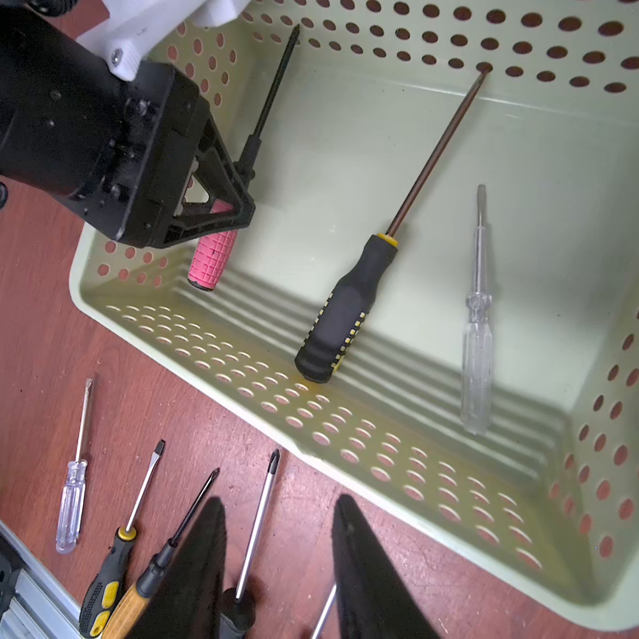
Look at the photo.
Seen from the camera, does reaching the pink-handled screwdriver at (213, 257) from its right put the hand between the black-and-yellow screwdriver at (341, 314) and the pink-handled screwdriver at (213, 257)?
Options: no | yes
yes

Would you be wrong to say the pink-handled screwdriver at (213, 257) is in neither the centre nor the right of the picture?
Options: yes | no
no

